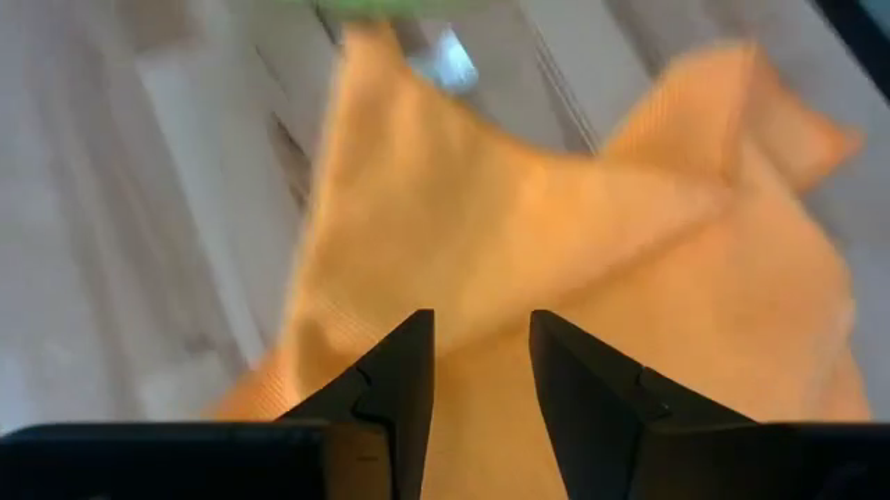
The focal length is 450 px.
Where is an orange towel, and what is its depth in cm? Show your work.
Position in the image: (654, 238)
Edge pixels: (303, 256), (849, 285)
Span in the image = sqrt((849 - 303)^2 + (285 - 256)^2) = 547 px
True span ≈ 22.6 cm
Depth = focal length * true span / span in the image = 450 * 22.6 / 547 = 18.6 cm
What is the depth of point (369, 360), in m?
0.076
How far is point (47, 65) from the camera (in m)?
0.208
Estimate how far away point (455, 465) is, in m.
0.174
